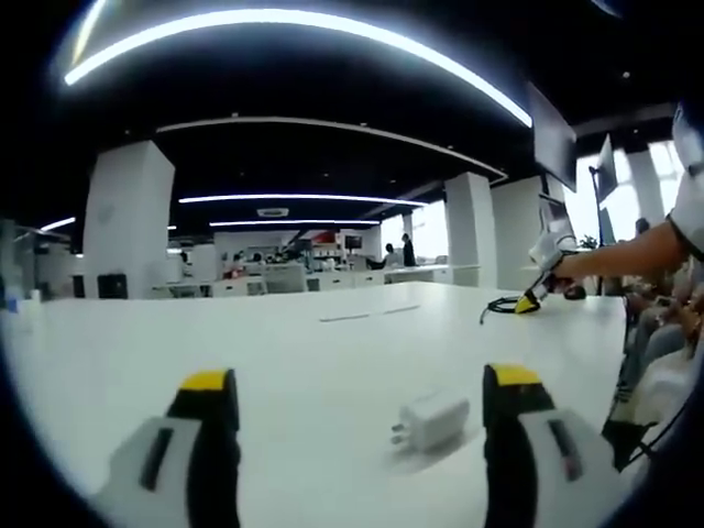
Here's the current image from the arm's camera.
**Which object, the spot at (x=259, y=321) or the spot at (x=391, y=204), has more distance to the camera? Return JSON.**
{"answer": "spot at (x=391, y=204)"}

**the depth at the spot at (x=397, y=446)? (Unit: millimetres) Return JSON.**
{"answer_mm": 137}

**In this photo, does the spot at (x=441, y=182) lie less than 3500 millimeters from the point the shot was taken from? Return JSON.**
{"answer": false}

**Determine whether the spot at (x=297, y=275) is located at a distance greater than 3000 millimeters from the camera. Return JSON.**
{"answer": false}

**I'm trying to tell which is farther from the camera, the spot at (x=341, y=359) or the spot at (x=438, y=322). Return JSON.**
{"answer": "spot at (x=438, y=322)"}

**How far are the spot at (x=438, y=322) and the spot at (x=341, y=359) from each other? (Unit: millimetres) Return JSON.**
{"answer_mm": 263}

